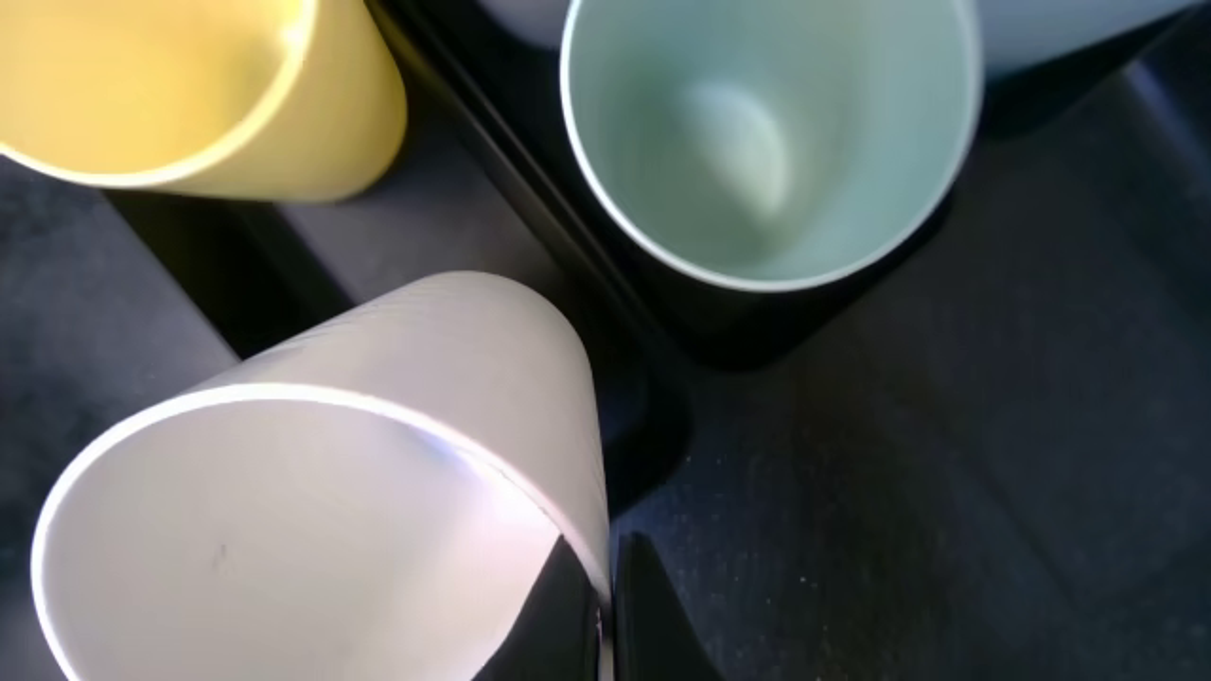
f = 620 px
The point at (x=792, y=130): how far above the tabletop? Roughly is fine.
3 cm
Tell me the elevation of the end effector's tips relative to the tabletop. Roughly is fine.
11 cm
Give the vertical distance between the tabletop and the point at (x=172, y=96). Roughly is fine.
3 cm
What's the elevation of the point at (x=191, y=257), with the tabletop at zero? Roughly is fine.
0 cm
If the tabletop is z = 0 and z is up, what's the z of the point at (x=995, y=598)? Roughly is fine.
0 cm
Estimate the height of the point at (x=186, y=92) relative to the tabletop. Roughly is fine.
2 cm
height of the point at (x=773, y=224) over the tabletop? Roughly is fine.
2 cm
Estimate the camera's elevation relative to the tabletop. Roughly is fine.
20 cm
